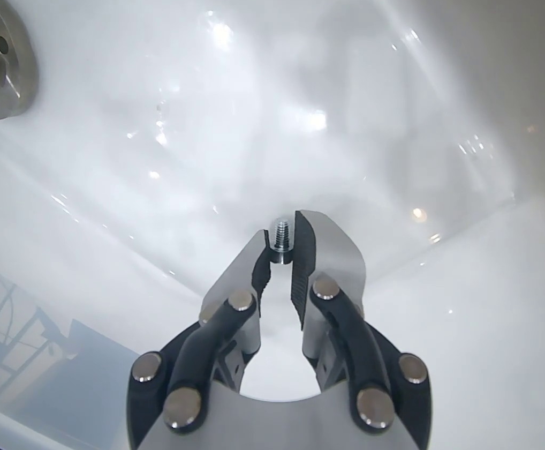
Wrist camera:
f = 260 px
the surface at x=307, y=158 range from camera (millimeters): 121
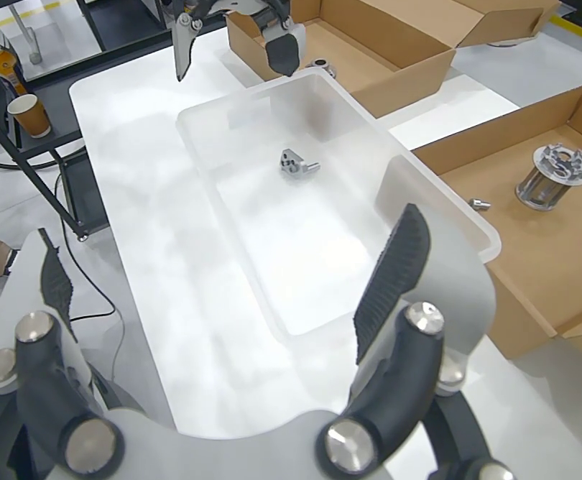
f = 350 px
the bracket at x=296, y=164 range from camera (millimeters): 442
